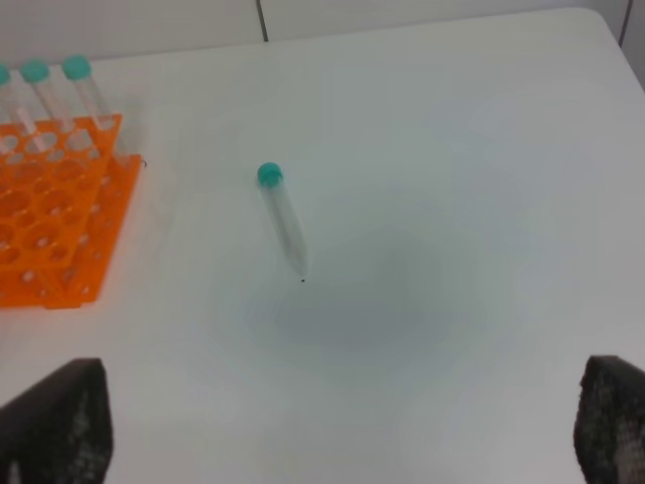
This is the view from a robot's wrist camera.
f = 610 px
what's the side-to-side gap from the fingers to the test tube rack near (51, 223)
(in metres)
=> left 0.208
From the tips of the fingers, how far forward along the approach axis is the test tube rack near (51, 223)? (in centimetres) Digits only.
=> 34.0
